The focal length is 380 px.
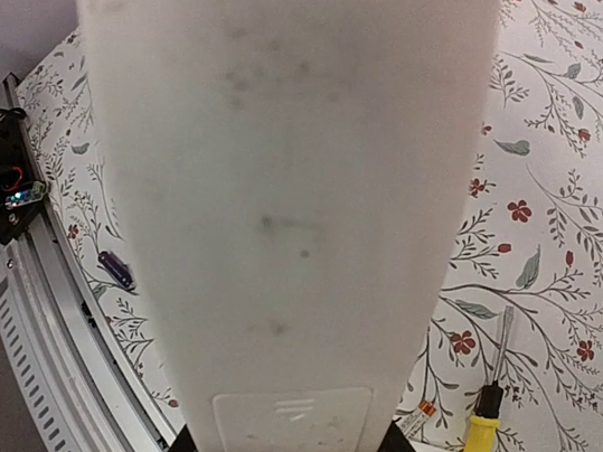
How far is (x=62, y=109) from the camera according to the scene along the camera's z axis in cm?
37.0

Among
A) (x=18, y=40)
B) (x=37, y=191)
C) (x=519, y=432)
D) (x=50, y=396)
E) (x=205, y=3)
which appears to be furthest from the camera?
(x=18, y=40)

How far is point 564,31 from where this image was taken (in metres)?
0.27

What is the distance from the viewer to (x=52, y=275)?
0.29 m

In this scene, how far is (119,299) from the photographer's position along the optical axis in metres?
0.27

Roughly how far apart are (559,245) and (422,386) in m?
0.13

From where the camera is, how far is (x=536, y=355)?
0.20 meters

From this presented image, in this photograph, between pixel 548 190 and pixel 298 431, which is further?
pixel 548 190

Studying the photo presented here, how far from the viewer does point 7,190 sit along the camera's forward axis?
32.8cm

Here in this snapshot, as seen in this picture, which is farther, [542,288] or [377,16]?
[542,288]

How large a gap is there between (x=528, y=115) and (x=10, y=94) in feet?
2.07

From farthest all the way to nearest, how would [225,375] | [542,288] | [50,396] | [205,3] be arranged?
[50,396] → [542,288] → [225,375] → [205,3]

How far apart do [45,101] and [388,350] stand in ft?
1.65

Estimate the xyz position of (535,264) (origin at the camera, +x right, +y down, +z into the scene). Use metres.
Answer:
(0.153, 0.025, 0.217)

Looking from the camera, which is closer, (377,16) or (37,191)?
(377,16)

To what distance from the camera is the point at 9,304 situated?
0.29 metres

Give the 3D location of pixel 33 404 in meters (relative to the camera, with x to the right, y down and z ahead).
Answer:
(-0.235, 0.159, 0.254)

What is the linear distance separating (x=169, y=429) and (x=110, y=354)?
0.07m

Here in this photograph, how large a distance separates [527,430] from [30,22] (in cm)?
72.4

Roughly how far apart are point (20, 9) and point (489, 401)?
689 mm

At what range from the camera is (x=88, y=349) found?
262 mm

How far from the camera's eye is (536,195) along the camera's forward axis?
0.23 metres

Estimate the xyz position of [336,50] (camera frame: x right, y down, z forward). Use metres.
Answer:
(0.003, -0.017, 0.034)
